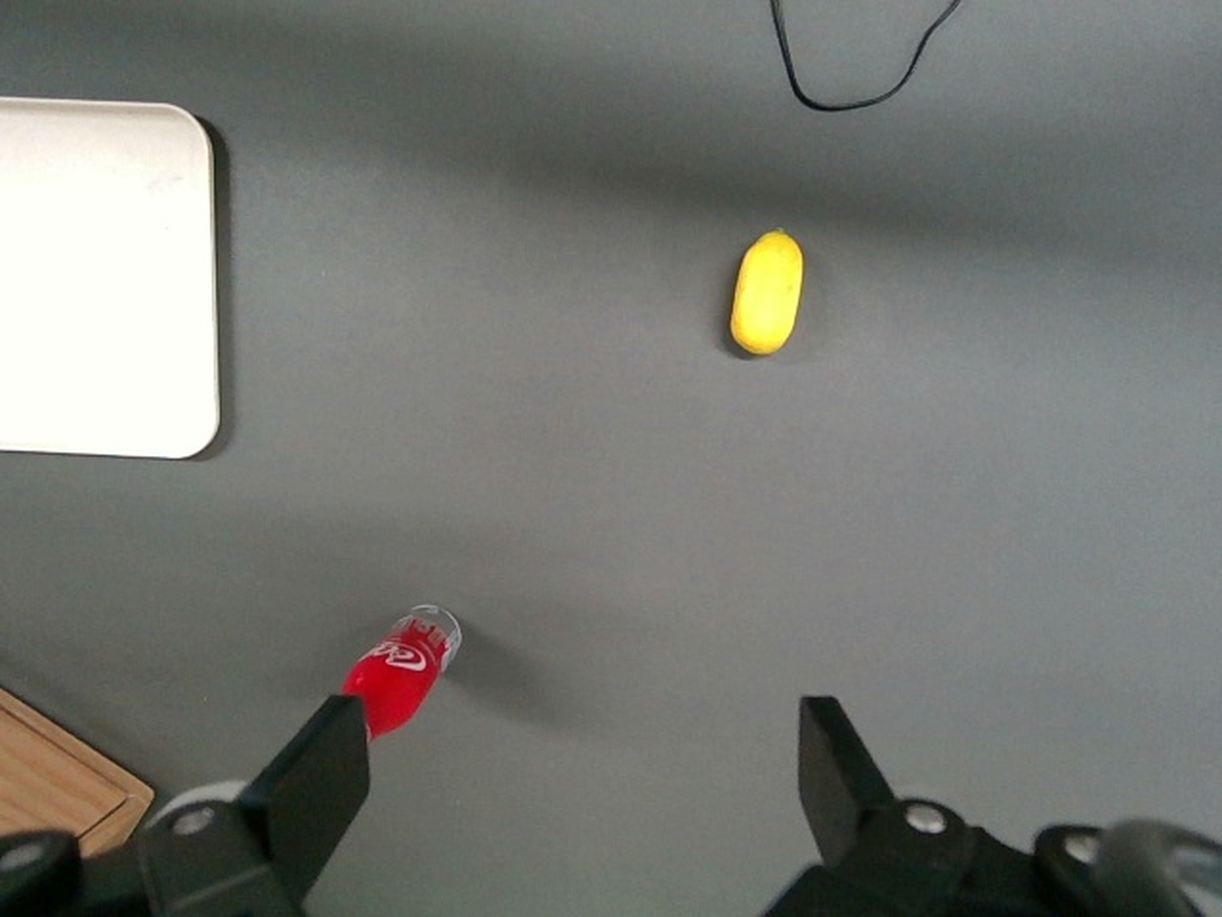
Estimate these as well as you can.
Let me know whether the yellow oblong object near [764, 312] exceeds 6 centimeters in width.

No

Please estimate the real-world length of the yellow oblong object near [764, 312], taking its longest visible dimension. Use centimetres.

8.6 centimeters

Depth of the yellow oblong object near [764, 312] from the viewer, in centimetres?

51.5 centimeters

